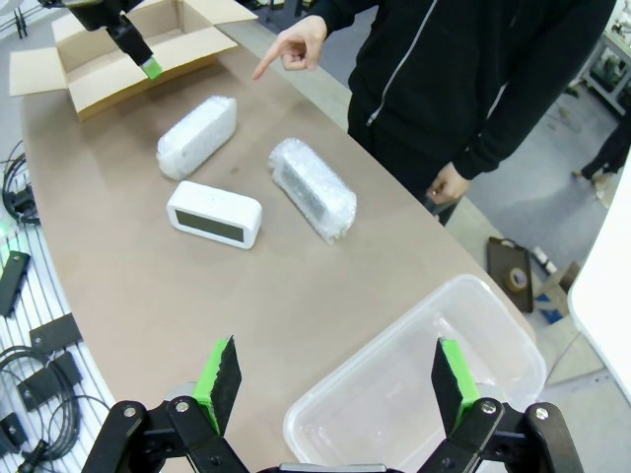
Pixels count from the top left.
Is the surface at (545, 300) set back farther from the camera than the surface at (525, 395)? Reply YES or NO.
YES
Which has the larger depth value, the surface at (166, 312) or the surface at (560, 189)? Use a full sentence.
As for the surface at (166, 312) and the surface at (560, 189), the farther away is the surface at (560, 189).
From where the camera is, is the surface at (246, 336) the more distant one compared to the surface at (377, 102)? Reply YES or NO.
NO
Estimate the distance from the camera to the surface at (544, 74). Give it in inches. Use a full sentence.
From where the picture was taken, the surface at (544, 74) is about 19.4 inches away.
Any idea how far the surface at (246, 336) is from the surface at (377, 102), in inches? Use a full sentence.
Measured point to point, the surface at (246, 336) and the surface at (377, 102) are 21.7 inches apart.
